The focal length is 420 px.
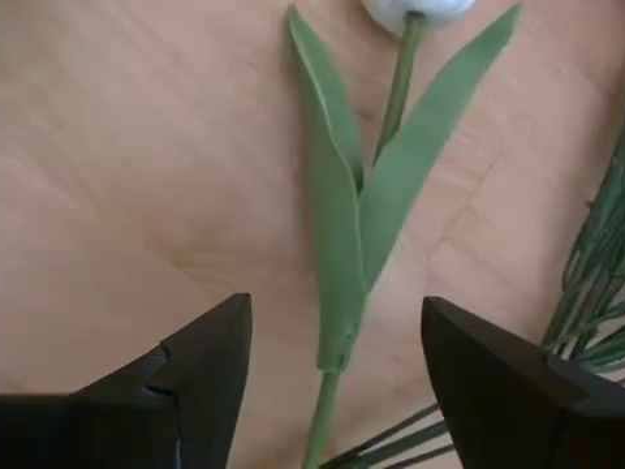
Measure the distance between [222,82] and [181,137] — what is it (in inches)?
0.76

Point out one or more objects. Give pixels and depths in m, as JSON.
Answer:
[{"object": "white tulip", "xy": [360, 196], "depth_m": 0.110}, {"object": "pink flowers", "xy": [624, 261], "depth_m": 0.158}]

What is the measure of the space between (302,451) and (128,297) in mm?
72

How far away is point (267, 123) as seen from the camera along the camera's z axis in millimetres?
122

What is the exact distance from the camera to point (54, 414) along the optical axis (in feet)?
0.110

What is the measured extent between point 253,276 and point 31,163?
6.4 cm

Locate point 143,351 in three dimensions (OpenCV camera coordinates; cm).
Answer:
(-4.7, 3.2, 11.5)

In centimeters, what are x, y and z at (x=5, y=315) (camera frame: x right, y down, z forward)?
(-7.8, 2.1, 10.3)

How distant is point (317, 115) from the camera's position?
0.118 m

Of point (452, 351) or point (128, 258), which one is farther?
point (128, 258)

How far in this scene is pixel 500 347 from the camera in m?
0.076

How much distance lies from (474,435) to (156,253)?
88mm

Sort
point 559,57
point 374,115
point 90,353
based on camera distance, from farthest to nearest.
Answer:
point 559,57, point 374,115, point 90,353

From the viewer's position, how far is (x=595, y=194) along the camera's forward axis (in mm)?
165

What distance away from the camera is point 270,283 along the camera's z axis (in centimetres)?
12.5

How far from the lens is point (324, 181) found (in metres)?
0.114

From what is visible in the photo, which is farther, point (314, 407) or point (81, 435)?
point (314, 407)

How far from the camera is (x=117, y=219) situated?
0.110 meters
